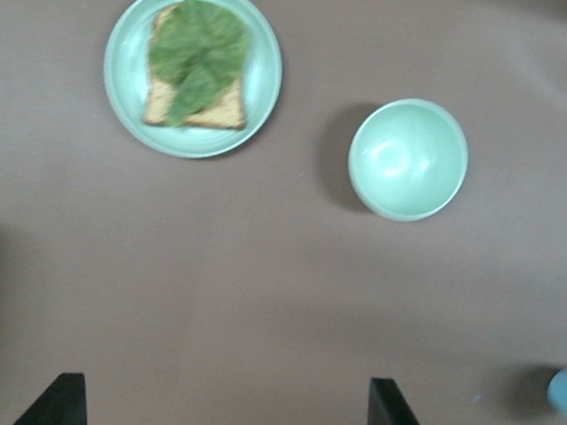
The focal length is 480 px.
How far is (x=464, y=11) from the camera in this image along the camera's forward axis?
604 millimetres

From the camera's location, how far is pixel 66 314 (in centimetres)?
57.1

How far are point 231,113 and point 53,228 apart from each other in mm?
254

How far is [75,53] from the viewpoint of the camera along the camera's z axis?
554 mm

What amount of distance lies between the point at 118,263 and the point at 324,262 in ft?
0.830

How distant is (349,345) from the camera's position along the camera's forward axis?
0.613 m

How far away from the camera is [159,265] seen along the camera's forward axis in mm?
580

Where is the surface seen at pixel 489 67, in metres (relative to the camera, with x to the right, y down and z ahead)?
(0.255, -0.180, 0.611)

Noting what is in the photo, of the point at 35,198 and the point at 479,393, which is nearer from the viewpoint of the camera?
the point at 35,198

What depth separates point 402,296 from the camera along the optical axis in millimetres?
617

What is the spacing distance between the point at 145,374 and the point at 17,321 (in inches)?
6.64

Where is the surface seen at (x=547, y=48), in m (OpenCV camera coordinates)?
(0.329, -0.204, 0.618)

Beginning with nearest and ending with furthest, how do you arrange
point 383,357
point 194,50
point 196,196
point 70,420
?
point 70,420 < point 194,50 < point 196,196 < point 383,357

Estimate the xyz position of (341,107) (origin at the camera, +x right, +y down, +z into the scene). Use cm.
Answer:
(7.0, -12.8, 59.4)

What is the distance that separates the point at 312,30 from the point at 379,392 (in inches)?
20.48

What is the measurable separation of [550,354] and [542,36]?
0.410 m

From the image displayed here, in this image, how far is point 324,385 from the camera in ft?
2.009

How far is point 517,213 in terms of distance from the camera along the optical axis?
0.627m

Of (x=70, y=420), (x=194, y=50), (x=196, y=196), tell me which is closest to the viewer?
(x=70, y=420)

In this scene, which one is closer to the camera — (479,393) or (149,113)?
(149,113)

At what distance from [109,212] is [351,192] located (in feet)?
0.972

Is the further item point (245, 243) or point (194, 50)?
point (245, 243)

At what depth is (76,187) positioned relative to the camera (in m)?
0.564
